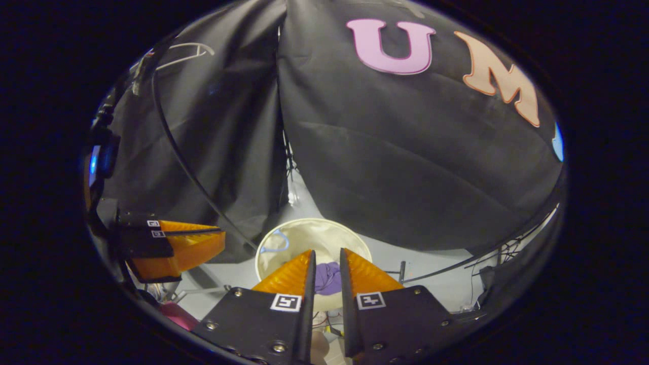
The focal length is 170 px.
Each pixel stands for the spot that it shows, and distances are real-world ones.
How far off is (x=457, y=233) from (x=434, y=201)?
0.243 m

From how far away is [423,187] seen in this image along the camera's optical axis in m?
0.409

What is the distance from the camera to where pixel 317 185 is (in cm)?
59.9

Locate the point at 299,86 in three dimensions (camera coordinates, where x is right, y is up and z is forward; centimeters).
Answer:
(-7.7, 33.1, 38.4)

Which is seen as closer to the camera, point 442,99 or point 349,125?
point 442,99

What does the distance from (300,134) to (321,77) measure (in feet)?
0.697

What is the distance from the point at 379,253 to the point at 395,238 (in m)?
0.105

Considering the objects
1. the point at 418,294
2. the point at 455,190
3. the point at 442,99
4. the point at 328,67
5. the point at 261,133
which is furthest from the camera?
the point at 261,133

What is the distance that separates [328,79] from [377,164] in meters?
0.295

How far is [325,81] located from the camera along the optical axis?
33.6 centimetres

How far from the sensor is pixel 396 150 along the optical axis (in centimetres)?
37.8

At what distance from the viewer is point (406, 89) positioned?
26.6 centimetres

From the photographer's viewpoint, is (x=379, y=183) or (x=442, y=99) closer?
(x=442, y=99)

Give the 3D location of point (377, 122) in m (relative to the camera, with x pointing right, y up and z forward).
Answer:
(0.128, 0.178, 0.355)

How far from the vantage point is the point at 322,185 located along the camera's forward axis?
0.587 meters

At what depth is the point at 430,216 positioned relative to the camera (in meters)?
0.465

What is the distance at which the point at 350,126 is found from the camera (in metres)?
0.396
